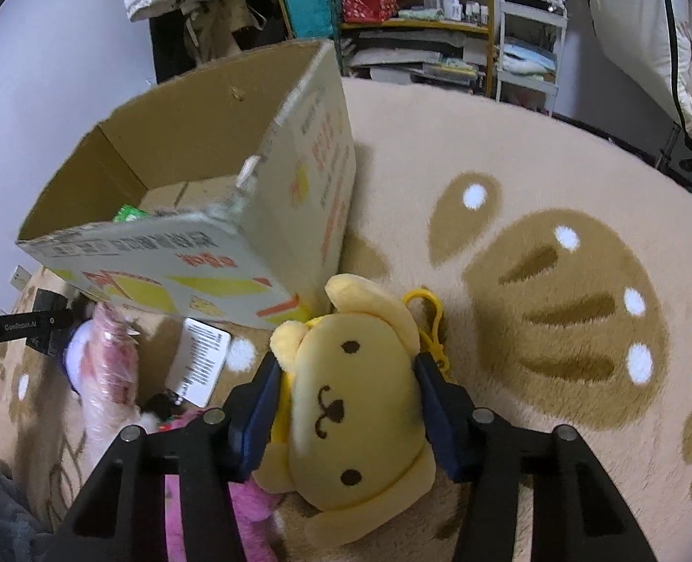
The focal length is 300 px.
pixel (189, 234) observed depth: 8.4 centimetres
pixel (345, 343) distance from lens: 10.8 centimetres
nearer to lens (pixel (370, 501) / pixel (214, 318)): pixel (370, 501)
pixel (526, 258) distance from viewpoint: 16.4 centimetres
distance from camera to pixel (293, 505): 12.0 centimetres
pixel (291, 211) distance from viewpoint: 10.8 centimetres
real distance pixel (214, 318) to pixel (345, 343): 9.9 centimetres
